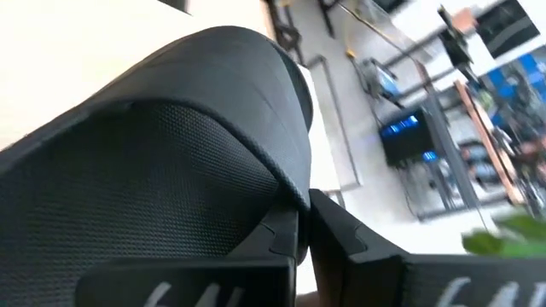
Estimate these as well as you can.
Please report the distance between the lens and point 419,234.
Options: 273 cm | 1469 cm | 838 cm | 478 cm
-> 273 cm
Which is farther away in this picture, point 492,28 or point 473,165?
Options: point 492,28 | point 473,165
-> point 473,165
If I'm looking through this camera, how far away is point 421,14?
Options: 620 cm | 420 cm
-> 420 cm
If I'm looking through this camera, how far away is point 473,79?
Options: 287 cm | 468 cm
-> 287 cm
Where along the depth axis is point 42,214, counting from the camera?
Options: 2 cm | 5 cm | 20 cm | 10 cm
-> 10 cm
Distance of point 485,141 from the lens?
Options: 157 cm | 257 cm
-> 257 cm
How far is point 492,28 from point 419,234?
Options: 111 cm | 214 cm
-> 214 cm
